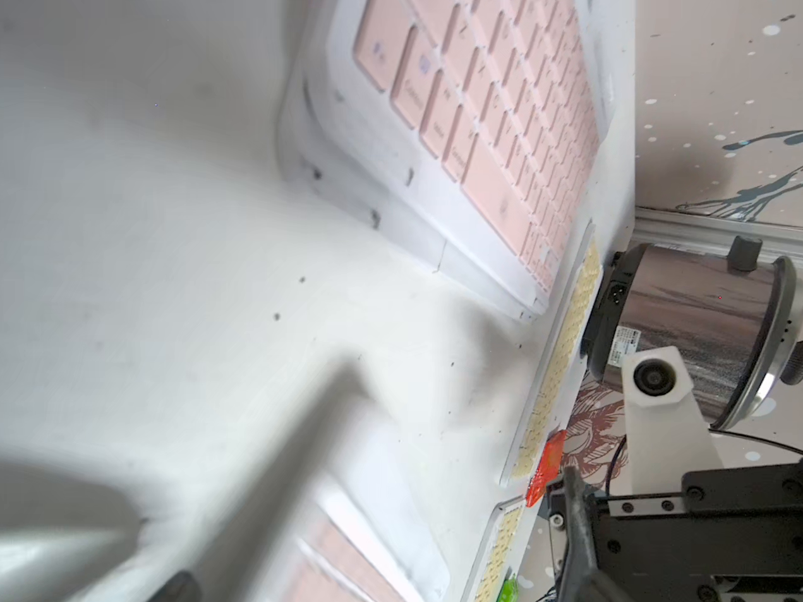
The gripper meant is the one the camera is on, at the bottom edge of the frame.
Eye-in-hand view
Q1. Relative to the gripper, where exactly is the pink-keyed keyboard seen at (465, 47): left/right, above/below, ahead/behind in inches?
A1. right 0.9, up 4.1, forward 3.5

